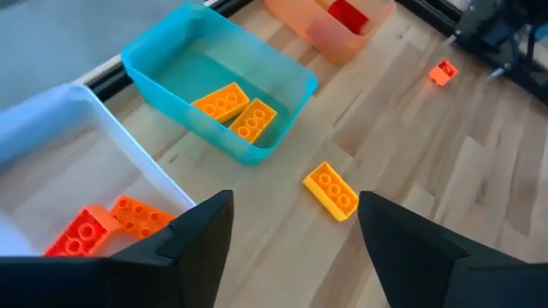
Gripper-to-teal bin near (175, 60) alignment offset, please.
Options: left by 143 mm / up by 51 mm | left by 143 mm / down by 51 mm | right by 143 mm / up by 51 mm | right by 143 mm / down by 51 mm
left by 143 mm / up by 51 mm

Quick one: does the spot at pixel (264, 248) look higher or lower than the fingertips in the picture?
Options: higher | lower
lower

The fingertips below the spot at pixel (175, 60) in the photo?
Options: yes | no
yes

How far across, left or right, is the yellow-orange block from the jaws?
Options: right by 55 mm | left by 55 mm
right by 55 mm

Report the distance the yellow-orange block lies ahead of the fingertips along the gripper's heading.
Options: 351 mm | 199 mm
199 mm

